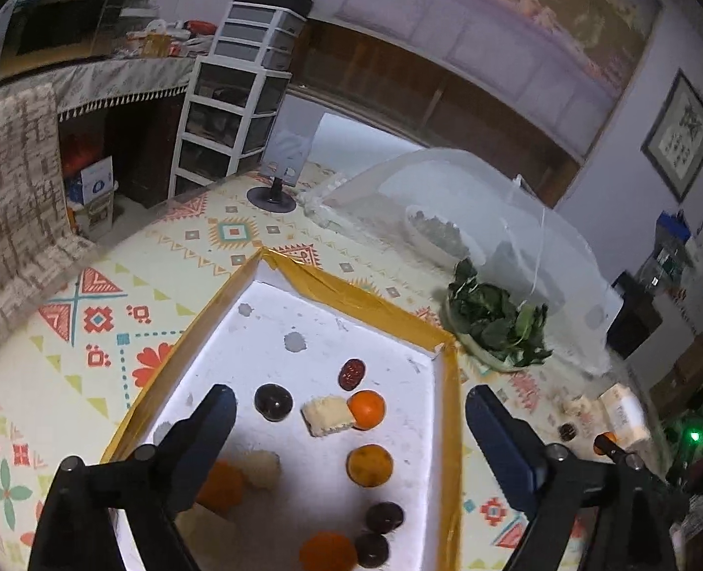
Operator: Please verify whether the lens is less than 80 cm from the spot at (550,259).
Robot: yes
Operator: Estimate the true distance between the spot at (531,392) and the spot at (550,259). Report lengths in centimeters.
Robot: Around 30.4 cm.
Operator: How far would I have to move to get from the spot at (529,207) to the spot at (415,378) in a straight line? Report lengths in centimeters.
Robot: That's roughly 43.1 cm.
Operator: How far off is the spot at (537,192) from whoever took this picture? Report lengths in centimeters.
Robot: Approximately 134.4 cm.
Operator: Depth to the spot at (415,378), please. Report lengths in centimeters.
Robot: It's 30.4 cm away.
Operator: distance from camera to the spot at (509,138)? Report lengths in centimeters.
Robot: Looks like 125.0 cm.
Operator: From the camera's point of view, is the spot at (477,517) more than 45 cm away?
Robot: no
